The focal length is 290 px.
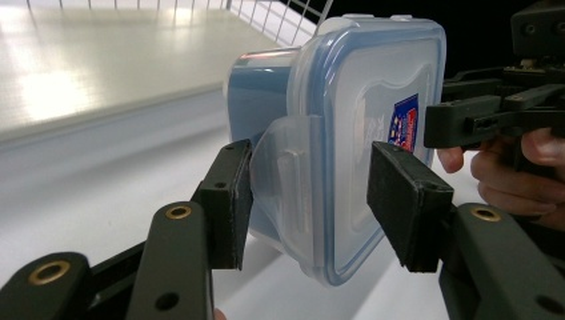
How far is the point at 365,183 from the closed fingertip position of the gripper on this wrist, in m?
0.026

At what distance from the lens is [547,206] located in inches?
7.60

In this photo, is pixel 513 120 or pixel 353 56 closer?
pixel 353 56

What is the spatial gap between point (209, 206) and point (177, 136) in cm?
16.8

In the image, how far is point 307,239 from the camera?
0.101m

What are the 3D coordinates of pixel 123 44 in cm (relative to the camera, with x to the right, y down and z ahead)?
(-14.9, -10.8, 26.8)

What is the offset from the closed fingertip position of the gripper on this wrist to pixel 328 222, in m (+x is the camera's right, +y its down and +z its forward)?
(0.006, 0.013, -0.016)

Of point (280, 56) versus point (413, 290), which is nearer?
point (280, 56)

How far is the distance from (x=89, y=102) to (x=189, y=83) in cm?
8.4

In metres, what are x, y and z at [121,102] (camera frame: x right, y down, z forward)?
(-0.121, -0.044, 0.217)

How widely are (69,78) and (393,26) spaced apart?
0.743ft

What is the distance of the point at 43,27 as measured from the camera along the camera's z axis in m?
0.247

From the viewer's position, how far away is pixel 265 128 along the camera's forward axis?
109mm

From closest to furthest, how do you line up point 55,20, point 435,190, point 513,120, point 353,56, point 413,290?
1. point 435,190
2. point 353,56
3. point 513,120
4. point 413,290
5. point 55,20

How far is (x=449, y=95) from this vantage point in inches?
7.82

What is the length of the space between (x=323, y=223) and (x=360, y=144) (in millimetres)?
33

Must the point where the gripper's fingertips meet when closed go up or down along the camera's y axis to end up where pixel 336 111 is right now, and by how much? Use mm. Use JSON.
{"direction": "up", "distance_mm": 23}

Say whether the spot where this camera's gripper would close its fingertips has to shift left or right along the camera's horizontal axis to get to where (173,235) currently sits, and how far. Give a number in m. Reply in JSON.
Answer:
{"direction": "left", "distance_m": 0.033}

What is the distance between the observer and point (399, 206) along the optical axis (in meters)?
0.079

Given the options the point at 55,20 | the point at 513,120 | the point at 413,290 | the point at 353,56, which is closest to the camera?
the point at 353,56

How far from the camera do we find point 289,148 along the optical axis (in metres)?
0.095

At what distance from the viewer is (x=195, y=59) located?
11.57 inches

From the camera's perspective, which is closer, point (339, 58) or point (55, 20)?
point (339, 58)

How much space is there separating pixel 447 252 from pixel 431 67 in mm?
126

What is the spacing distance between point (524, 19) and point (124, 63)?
0.303 metres

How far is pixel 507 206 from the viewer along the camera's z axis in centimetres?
20.6

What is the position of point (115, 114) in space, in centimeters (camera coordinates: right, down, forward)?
(-12.7, -3.5, 21.8)
